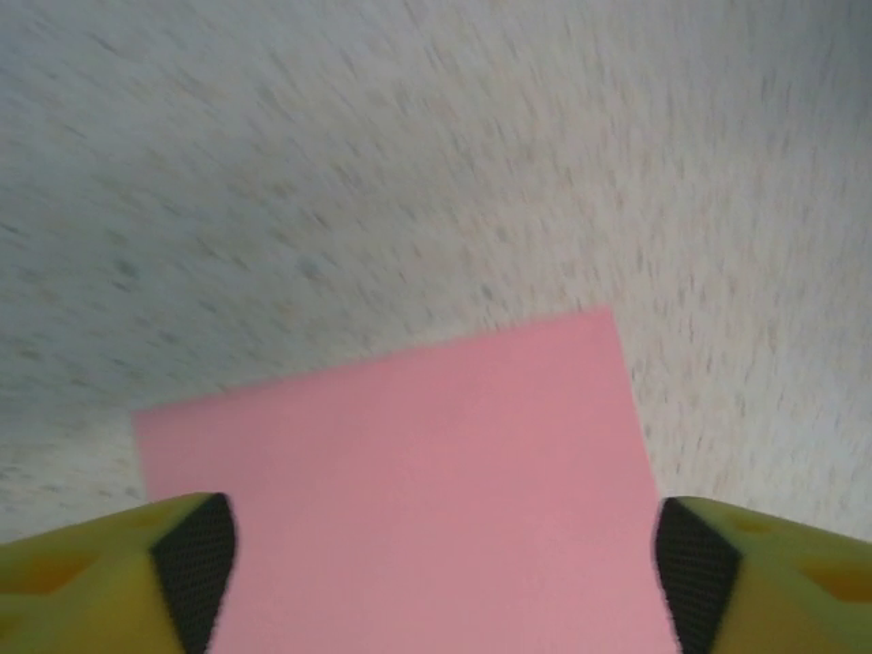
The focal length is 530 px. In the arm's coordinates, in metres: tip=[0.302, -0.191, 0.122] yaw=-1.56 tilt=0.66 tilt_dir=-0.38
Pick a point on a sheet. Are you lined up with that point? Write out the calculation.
Sheet: at (408, 476)
Going straight down, the gripper lands at: (359, 454)
Offset right in the picture ≈ 0.019 m
Offset up in the picture ≈ -0.008 m
Picture right, in the arm's axes = (cos(yaw), sin(yaw)) = (cos(-1.56), sin(-1.56)) = (0.011, -1.000)
Picture up, in the arm's axes = (-sin(yaw), cos(yaw)) = (1.000, 0.011)
Move = offset right · picture right + offset up · picture up = 0.019 · (0.011, -1.000) + (-0.008) · (1.000, 0.011) = (-0.008, -0.019) m
Goal = tip + move = (0.302, -0.191) + (-0.008, -0.019) = (0.294, -0.210) m
Length of the move = √((-0.008)² + (-0.019)²) = 0.021 m
Lined up (within 0.02 m)? 0.021 ≥ 0.02, so no
